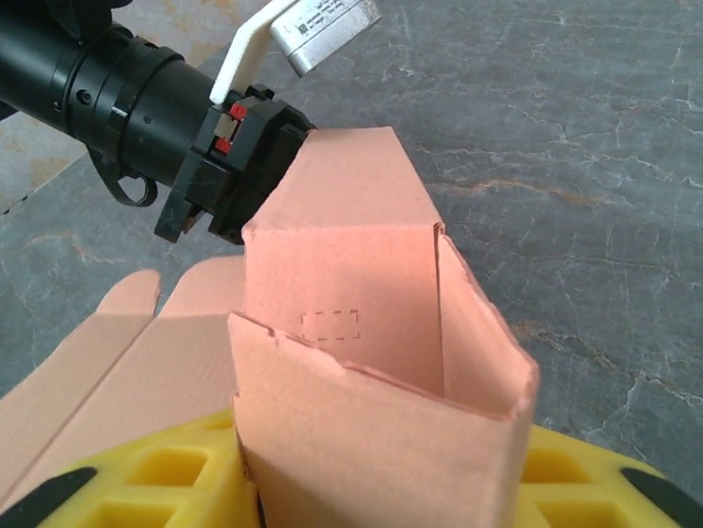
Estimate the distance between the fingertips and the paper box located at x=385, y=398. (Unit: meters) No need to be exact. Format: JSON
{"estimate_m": 0.05}
